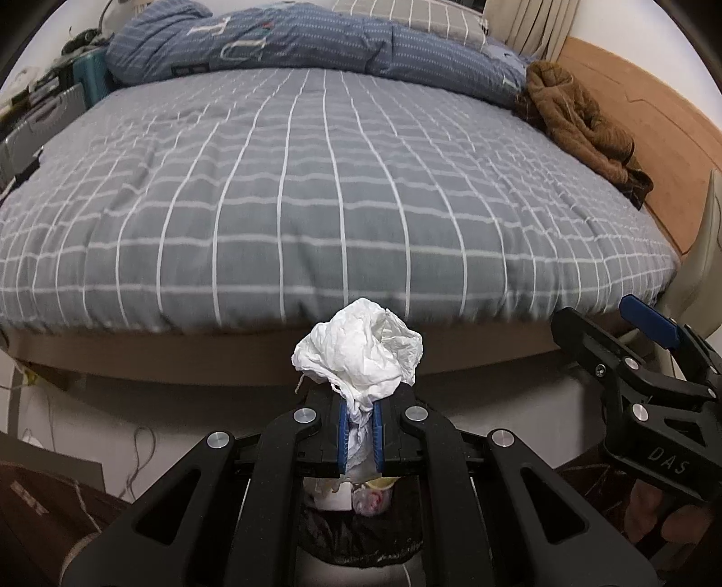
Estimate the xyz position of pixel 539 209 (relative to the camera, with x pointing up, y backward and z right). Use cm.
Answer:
(11.4, -29.5, 23.7)

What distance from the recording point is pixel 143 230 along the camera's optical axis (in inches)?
6.72

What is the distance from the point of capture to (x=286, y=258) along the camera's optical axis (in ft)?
0.628

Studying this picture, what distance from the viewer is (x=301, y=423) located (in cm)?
7.5

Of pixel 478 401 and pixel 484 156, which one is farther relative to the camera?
pixel 478 401

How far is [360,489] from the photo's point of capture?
17.44 inches

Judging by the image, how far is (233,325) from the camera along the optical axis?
19.3 cm

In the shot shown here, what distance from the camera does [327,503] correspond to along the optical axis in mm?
420

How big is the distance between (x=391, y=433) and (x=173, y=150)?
0.347 metres

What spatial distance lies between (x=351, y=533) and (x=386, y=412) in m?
0.428

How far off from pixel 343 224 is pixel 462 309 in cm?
12.0

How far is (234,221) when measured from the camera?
0.622 ft

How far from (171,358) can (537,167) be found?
2.209ft

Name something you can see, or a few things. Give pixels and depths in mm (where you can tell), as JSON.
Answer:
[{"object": "trash bin", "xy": [357, 538]}, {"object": "crumpled white tissue", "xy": [361, 357], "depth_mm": 93}]

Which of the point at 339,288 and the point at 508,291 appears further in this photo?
the point at 508,291

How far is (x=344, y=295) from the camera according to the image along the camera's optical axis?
201mm

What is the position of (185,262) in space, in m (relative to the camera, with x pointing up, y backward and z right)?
(0.025, -0.174, -0.126)

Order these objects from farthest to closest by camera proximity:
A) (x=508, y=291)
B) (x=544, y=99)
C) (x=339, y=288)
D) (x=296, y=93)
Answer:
(x=544, y=99) → (x=296, y=93) → (x=508, y=291) → (x=339, y=288)
